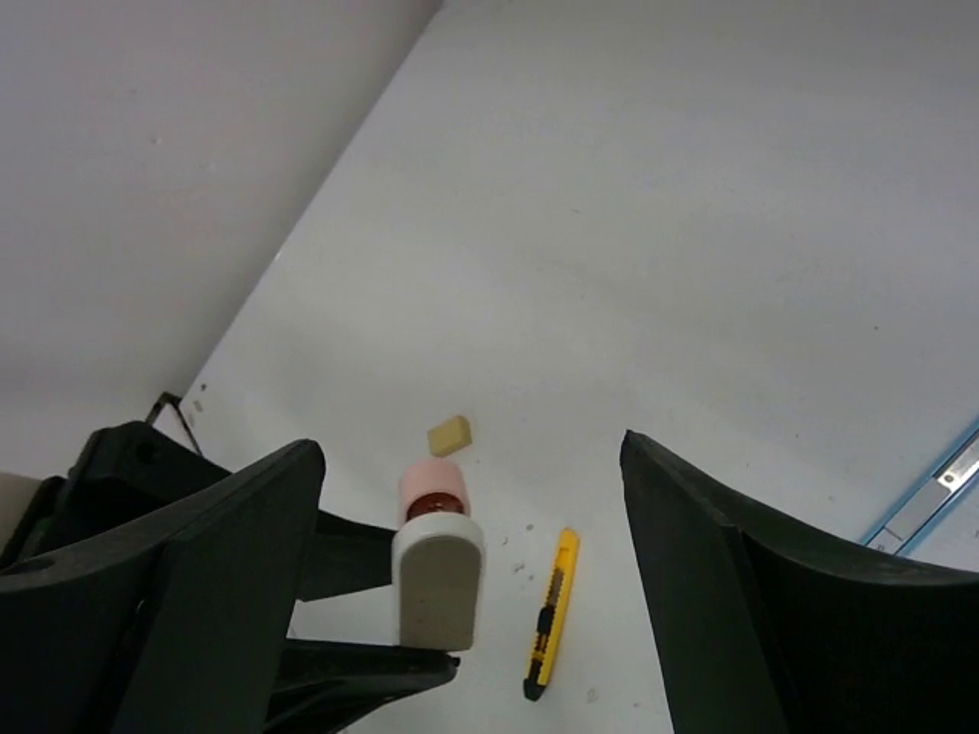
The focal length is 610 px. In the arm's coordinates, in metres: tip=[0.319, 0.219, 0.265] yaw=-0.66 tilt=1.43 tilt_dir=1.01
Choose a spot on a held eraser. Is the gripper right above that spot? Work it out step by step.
Held eraser: pixel (439, 566)
Going straight down, the gripper lands at: (735, 591)
Offset right in the image: about -0.033 m
Offset up in the image: about -0.019 m (measured in the arm's xy plane; from this camera angle, the point appears above the landing spot)
Image right, in the arm's axes = (cos(yaw), sin(yaw)) = (cos(-0.66), sin(-0.66)) = (0.790, -0.613)
Image up, in the arm's axes = (-sin(yaw), cos(yaw)) = (0.613, 0.790)
Move = offset right * image right + offset up * image up = -0.033 * (0.790, -0.613) + (-0.019) * (0.613, 0.790) = (-0.038, 0.005) m
New position = tip + move = (0.319, 0.219) + (-0.038, 0.005) = (0.281, 0.224) m
Length of the move = sqrt((-0.038)^2 + 0.005^2) = 0.038 m
Lined up (within 0.02 m)? 0.038 >= 0.02, so no
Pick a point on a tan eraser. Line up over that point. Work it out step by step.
Tan eraser: pixel (448, 435)
Going straight down, the gripper lands at: (735, 591)
Offset right in the image: about -0.188 m
Offset up in the image: about 0.133 m
Image right, in the arm's axes = (cos(yaw), sin(yaw)) = (cos(-0.66), sin(-0.66)) = (0.790, -0.613)
Image up, in the arm's axes = (-sin(yaw), cos(yaw)) = (0.613, 0.790)
Move = offset right * image right + offset up * image up = -0.188 * (0.790, -0.613) + 0.133 * (0.613, 0.790) = (-0.067, 0.220) m
New position = tip + move = (0.319, 0.219) + (-0.067, 0.220) = (0.252, 0.439) m
Length of the move = sqrt((-0.067)^2 + 0.220^2) = 0.230 m
Lined up before the move (within 0.02 m)? 0.230 >= 0.02, so no
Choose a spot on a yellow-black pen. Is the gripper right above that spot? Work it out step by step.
Yellow-black pen: pixel (551, 612)
Going straight down, the gripper lands at: (735, 591)
Offset right in the image: about -0.110 m
Offset up in the image: about -0.002 m
Image right, in the arm's axes = (cos(yaw), sin(yaw)) = (cos(-0.66), sin(-0.66)) = (0.790, -0.613)
Image up, in the arm's axes = (-sin(yaw), cos(yaw)) = (0.613, 0.790)
Move = offset right * image right + offset up * image up = -0.110 * (0.790, -0.613) + (-0.002) * (0.613, 0.790) = (-0.088, 0.066) m
New position = tip + move = (0.319, 0.219) + (-0.088, 0.066) = (0.231, 0.285) m
Length of the move = sqrt((-0.088)^2 + 0.066^2) = 0.110 m
Lined up (within 0.02 m)? 0.110 >= 0.02, so no
